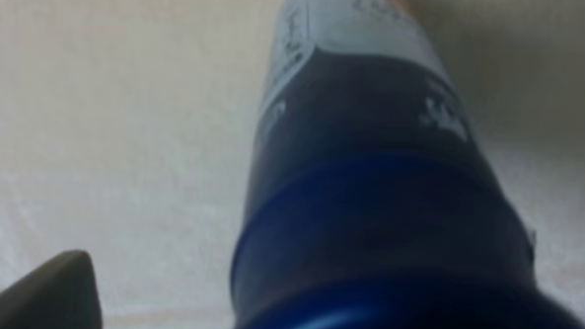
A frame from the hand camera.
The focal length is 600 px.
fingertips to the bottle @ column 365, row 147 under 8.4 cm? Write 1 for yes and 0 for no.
1

